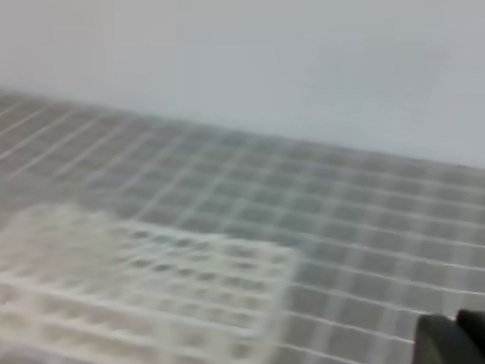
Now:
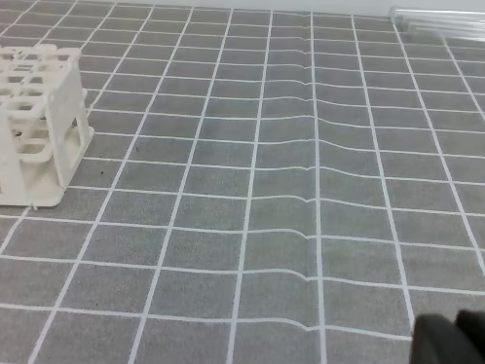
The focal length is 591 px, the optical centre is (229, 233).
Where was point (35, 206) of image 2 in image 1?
out of view
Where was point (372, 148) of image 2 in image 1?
out of view
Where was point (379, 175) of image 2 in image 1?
out of view
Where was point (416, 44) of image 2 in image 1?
out of view
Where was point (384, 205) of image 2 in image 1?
out of view
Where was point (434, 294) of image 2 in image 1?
out of view
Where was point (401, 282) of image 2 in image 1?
out of view
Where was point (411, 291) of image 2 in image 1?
out of view
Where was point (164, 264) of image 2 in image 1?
out of view
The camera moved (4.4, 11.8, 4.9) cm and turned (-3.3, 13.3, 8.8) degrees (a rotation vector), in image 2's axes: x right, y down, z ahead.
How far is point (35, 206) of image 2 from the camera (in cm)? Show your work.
Same point in image 1: out of view, so can't triangulate
Depth ≈ 38.1 cm
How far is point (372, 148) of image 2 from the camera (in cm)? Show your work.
Same point in image 1: out of view, so can't triangulate
Depth ≈ 44.9 cm
